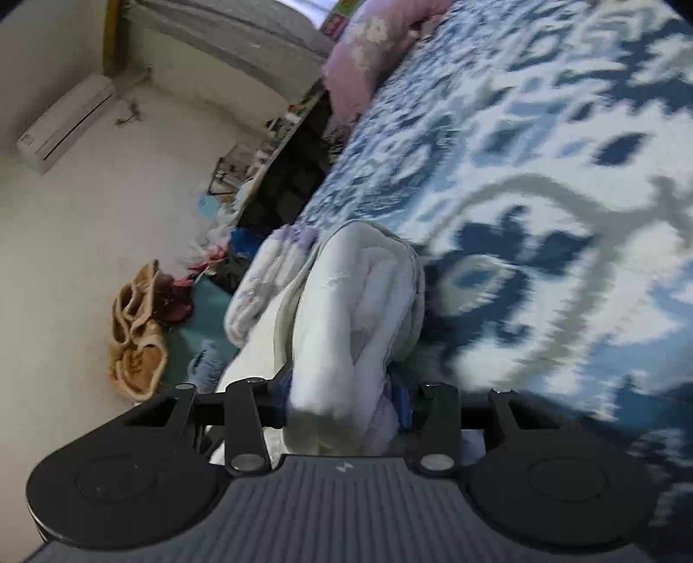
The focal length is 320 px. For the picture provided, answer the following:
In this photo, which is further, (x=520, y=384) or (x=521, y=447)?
(x=520, y=384)

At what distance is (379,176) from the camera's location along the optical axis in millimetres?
544

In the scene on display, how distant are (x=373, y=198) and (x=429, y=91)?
0.984ft

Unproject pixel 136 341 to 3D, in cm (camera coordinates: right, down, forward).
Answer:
(-78.8, 18.1, 104.2)

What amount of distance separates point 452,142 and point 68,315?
178.4 cm

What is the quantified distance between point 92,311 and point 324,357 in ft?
5.728

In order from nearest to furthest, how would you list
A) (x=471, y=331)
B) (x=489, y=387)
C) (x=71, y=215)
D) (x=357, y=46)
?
1. (x=489, y=387)
2. (x=471, y=331)
3. (x=357, y=46)
4. (x=71, y=215)

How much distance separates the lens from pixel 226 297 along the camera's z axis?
108.4 centimetres

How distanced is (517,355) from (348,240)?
0.105 m

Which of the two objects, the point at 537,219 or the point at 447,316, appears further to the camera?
the point at 447,316

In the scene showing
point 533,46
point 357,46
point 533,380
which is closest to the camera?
point 533,380

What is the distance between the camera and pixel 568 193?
16.0cm

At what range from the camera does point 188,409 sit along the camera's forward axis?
0.071 m

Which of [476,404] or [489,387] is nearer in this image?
[476,404]

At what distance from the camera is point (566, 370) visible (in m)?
0.121

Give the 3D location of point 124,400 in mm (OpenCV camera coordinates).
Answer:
(-1026, 500, 1201)

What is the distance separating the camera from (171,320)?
1.016 meters

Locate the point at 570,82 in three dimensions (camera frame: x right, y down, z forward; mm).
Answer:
(200, -188, 188)

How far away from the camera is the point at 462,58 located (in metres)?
0.493

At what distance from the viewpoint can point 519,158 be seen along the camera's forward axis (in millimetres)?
217

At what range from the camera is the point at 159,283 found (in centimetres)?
103.4

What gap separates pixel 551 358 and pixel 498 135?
23.0cm

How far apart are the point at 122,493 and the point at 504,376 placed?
16.7 cm
